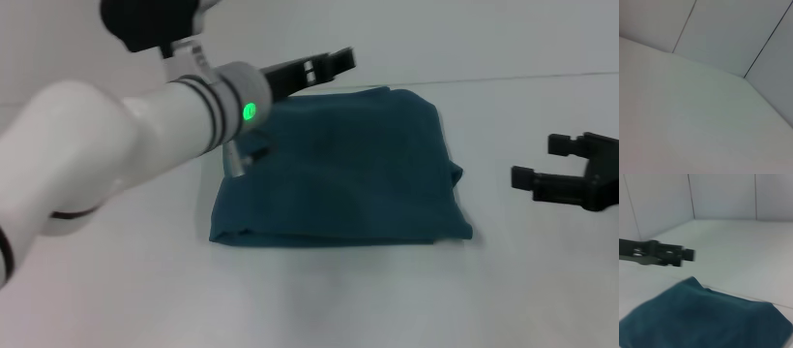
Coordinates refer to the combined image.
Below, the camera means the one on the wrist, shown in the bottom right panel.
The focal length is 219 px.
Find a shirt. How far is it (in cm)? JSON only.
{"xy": [705, 319], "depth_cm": 43.9}
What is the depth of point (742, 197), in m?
1.030
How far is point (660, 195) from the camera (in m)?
1.099
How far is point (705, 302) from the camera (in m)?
0.490
